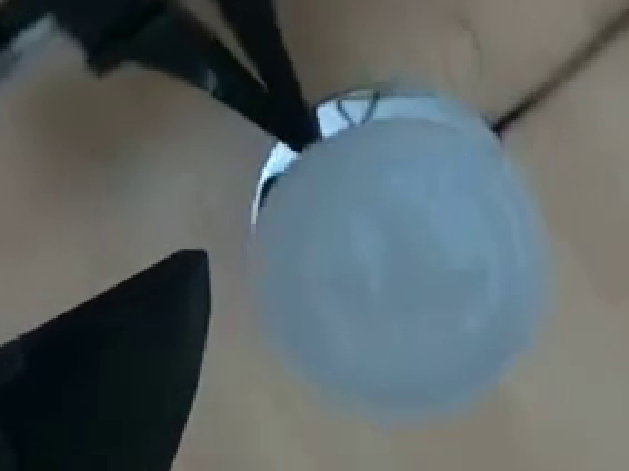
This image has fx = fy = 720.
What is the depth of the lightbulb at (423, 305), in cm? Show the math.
Physical size ≈ 5.5 cm
Edges: (327, 140), (476, 395)
Size in the image = √((476 - 327)² + (395 - 140)²) = 295 px
Depth = focal length × physical size / size in the image = 720 × 5.5 / 295 = 13.4 cm
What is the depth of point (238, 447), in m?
0.281
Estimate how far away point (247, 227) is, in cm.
28.1
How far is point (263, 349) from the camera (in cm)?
28.1
